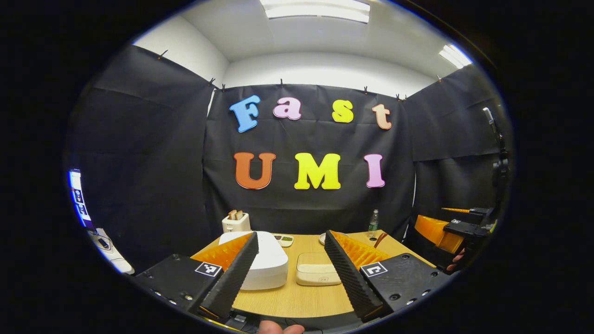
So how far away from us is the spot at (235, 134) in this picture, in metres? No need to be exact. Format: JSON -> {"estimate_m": 1.03}
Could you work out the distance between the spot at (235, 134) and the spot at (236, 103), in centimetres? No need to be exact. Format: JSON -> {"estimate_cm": 31}
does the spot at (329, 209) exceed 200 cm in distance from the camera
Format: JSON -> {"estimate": false}
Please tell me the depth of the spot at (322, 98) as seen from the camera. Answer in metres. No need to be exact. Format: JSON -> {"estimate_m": 1.08}
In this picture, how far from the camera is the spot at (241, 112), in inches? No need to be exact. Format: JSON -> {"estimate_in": 41}
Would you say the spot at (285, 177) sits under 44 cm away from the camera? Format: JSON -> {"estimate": false}
